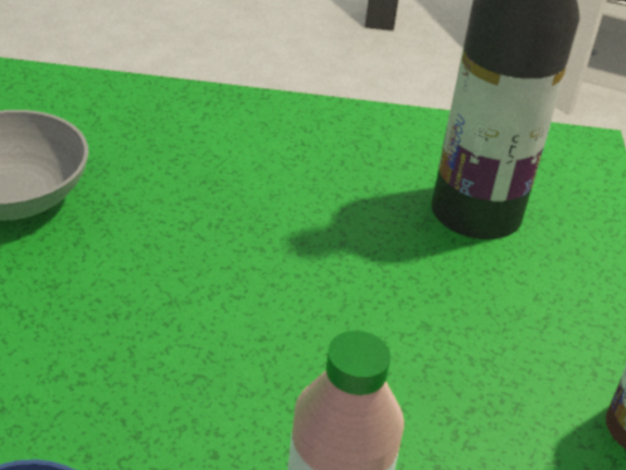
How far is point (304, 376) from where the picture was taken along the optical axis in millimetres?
654

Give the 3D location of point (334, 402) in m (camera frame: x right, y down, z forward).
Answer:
(0.010, 0.081, 0.467)

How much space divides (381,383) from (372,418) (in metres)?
0.020

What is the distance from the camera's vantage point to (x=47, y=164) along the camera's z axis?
798mm

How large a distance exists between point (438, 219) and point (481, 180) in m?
0.063

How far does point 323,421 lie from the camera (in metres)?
0.472

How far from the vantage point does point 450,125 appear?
0.751 metres

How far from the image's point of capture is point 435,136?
0.893 meters

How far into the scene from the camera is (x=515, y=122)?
71.1cm

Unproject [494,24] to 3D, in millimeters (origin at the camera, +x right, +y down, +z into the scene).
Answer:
(126, -147, 672)

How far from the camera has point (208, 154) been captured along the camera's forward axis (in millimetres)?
842

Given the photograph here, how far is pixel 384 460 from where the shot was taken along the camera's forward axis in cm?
48.1

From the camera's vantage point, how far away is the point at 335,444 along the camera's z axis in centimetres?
47.0

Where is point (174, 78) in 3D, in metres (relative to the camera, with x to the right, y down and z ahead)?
(-0.137, -0.155, 0.936)
